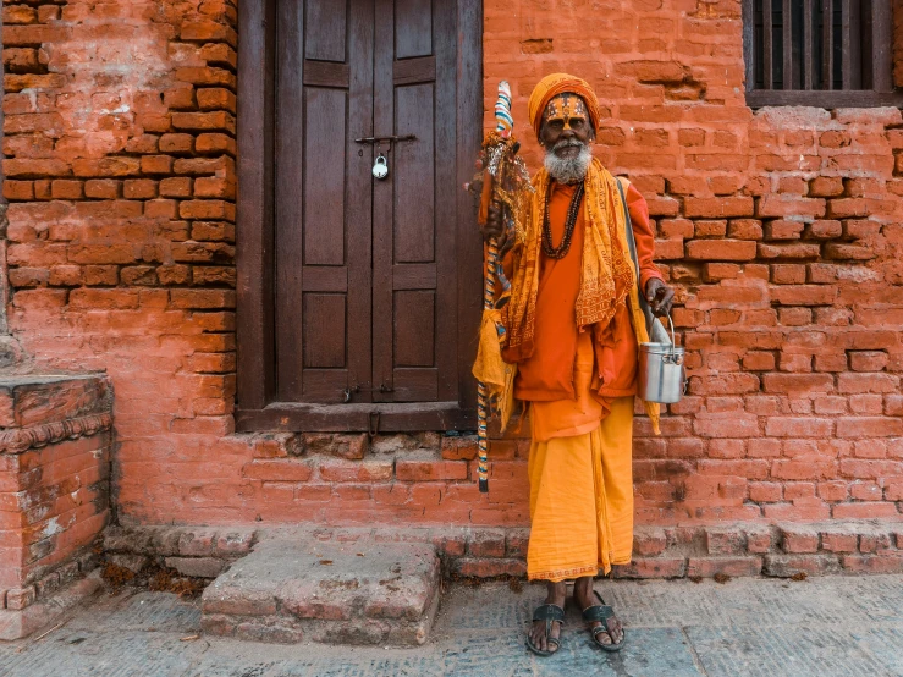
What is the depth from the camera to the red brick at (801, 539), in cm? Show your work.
Edge pixels: (781, 540), (818, 540)
True span across the view: about 18.2 cm
Apparent span = 818 - 781 = 37 px
Focal length: about 590 px
Distance from the camera = focal length * true span / apparent span = 590 * 18.2 / 37 = 290.2 cm
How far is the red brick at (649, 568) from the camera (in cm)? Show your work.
Edge pixels: (613, 570), (686, 568)
True span across the view: about 35.8 cm
Apparent span = sqrt((686 - 613)^2 + (570 - 568)^2) = 73 px
Distance from the camera = focal length * true span / apparent span = 590 * 35.8 / 73 = 289.3 cm
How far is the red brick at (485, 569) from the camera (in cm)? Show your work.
Edge pixels: (452, 568), (526, 567)
True span across the view: about 36.2 cm
Apparent span = sqrt((526 - 452)^2 + (568 - 567)^2) = 74 px
Distance from the camera = focal length * true span / apparent span = 590 * 36.2 / 74 = 288.6 cm
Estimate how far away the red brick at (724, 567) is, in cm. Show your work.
Edge pixels: (687, 567), (762, 565)
True span across the view: about 36.8 cm
Apparent span = sqrt((762 - 687)^2 + (567 - 565)^2) = 75 px
Distance from the camera = focal length * true span / apparent span = 590 * 36.8 / 75 = 289.5 cm
